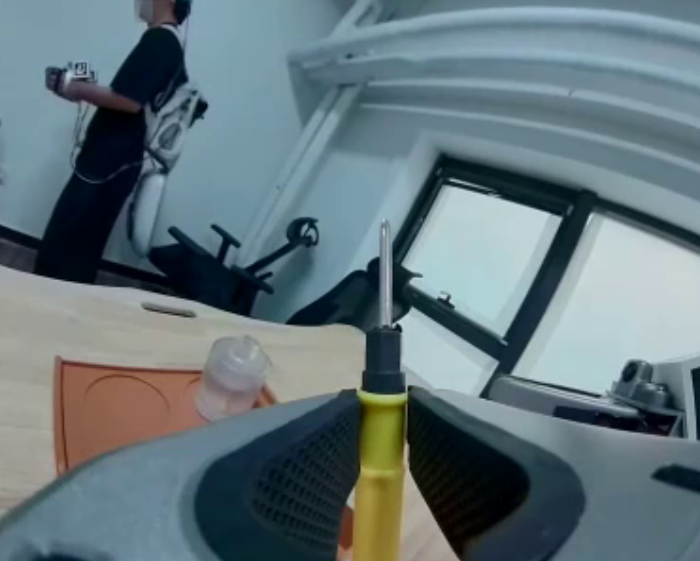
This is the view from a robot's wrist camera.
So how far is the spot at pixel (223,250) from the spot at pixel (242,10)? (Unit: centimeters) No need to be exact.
162 centimeters
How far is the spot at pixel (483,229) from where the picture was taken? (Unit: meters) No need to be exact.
1.47 meters
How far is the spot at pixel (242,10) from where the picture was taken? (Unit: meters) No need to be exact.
1.35 meters
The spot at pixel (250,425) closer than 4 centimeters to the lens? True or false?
false
